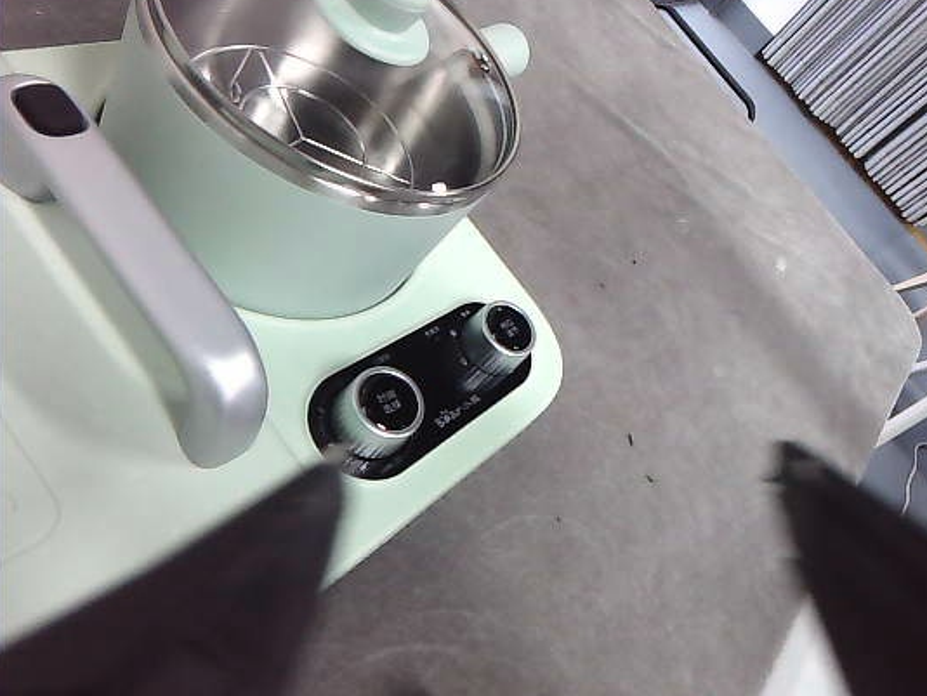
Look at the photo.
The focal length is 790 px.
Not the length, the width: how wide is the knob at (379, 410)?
About 3.7 centimeters.

